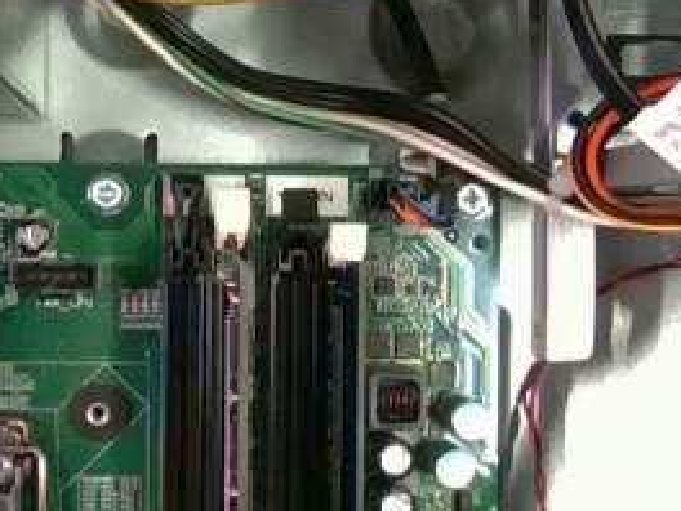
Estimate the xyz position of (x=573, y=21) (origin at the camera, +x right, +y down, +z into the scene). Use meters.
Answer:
(0.033, -0.034, 0.154)

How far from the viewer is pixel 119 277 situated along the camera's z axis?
0.20 metres

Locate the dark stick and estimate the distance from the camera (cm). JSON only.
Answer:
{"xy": [318, 432], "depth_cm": 19.5}

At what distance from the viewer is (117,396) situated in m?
0.20

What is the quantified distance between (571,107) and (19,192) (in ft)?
0.38

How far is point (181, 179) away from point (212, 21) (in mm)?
35

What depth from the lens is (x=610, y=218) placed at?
0.652 feet

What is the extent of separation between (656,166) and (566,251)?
1.61 inches

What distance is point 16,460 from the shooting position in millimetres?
194

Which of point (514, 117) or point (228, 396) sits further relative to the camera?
point (514, 117)

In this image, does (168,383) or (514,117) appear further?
(514,117)

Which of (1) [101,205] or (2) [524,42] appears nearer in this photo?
(1) [101,205]

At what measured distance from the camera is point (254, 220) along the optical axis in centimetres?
19.9

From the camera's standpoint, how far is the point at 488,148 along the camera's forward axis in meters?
0.20

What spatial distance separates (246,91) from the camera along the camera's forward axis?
19.7 centimetres

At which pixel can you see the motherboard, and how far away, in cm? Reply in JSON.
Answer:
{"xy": [6, 378], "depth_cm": 19.5}

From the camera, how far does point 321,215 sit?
0.669 feet

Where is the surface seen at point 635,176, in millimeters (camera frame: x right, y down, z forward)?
(51, -14, 190)

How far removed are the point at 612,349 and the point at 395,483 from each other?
0.06 metres
